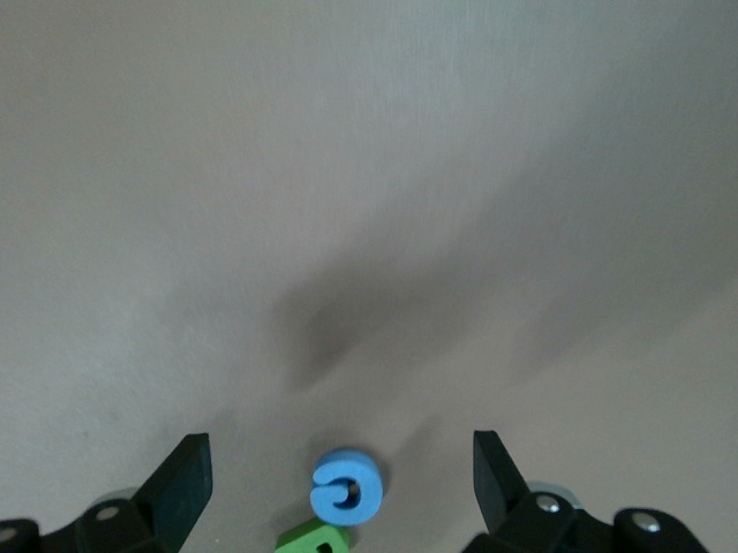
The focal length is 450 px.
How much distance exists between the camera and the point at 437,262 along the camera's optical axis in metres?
0.19

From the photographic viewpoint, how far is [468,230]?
184mm

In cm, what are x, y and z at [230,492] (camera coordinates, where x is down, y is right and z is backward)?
(9.8, -6.4, -20.2)

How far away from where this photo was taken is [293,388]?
0.19m

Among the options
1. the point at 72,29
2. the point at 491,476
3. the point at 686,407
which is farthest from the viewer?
the point at 686,407

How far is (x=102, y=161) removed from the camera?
177mm

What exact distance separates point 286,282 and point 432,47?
0.360ft

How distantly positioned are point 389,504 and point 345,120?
0.17 metres

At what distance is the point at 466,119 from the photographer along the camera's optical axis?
17.7 cm

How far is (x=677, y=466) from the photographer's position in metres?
0.20

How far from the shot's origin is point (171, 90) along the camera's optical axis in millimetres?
173

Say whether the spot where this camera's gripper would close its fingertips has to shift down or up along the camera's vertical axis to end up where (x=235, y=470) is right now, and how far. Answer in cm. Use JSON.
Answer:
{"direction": "down", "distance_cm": 2.7}

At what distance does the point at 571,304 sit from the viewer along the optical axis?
190mm

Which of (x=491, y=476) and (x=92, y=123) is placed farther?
(x=92, y=123)

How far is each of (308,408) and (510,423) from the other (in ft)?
0.29

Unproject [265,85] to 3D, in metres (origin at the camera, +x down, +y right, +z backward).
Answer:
(-0.075, -0.041, -0.173)

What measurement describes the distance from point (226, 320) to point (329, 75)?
0.11 metres

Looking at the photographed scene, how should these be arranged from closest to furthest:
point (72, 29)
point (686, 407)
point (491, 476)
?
1. point (491, 476)
2. point (72, 29)
3. point (686, 407)

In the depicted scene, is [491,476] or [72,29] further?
[72,29]

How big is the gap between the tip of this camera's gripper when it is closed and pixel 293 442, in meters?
0.04

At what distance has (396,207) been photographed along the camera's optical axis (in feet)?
0.60

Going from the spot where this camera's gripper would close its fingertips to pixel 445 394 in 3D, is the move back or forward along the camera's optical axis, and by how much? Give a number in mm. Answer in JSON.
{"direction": "forward", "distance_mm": 32}

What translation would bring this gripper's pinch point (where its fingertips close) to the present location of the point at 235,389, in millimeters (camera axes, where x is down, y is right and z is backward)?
(-11, -48, -30)

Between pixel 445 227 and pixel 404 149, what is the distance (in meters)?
0.04

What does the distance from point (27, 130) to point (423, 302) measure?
17.3 cm

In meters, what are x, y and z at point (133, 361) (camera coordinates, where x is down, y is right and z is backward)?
(0.036, -0.103, -0.191)
